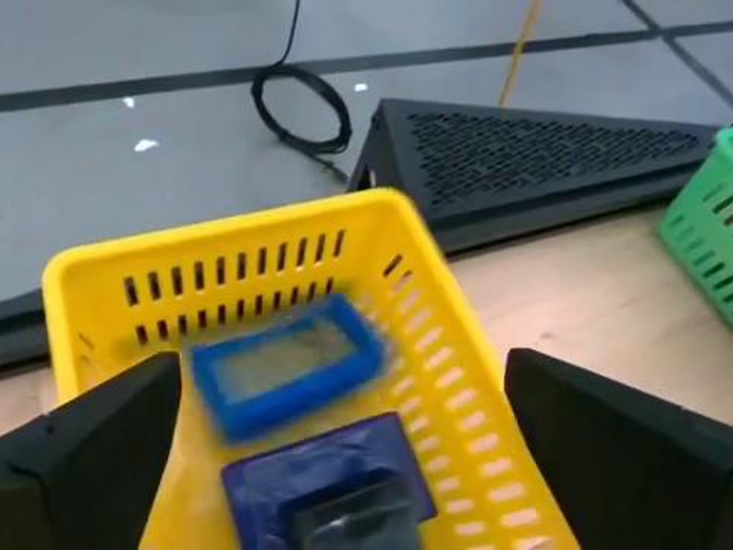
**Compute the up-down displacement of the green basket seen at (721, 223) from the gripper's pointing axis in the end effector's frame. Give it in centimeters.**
up: 0.3

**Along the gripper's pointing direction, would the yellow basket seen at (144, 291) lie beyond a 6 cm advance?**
No

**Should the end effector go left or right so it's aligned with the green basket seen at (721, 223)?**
right

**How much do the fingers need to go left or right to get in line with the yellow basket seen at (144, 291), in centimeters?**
left: 5.7

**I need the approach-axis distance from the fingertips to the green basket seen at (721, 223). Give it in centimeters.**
12.6

